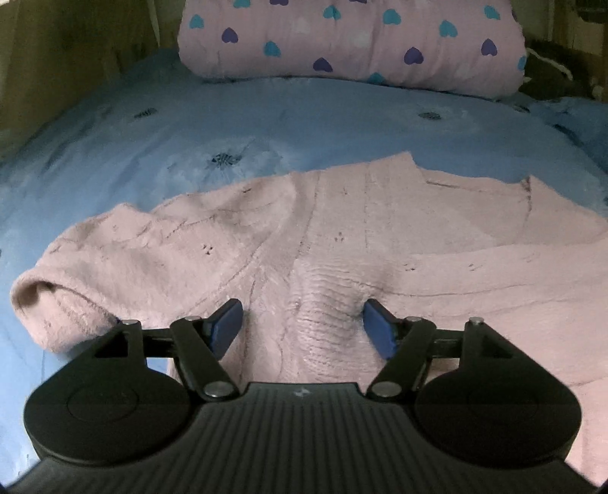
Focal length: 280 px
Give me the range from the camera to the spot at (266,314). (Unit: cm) 17.5 centimetres.
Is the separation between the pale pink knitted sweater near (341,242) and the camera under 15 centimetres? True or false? False.
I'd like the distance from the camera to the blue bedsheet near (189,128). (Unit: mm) 425 millimetres.
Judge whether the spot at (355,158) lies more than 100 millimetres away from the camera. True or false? True.
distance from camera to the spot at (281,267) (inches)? 7.9 inches.
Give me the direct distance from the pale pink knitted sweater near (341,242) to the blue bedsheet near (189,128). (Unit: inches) 14.0 inches.
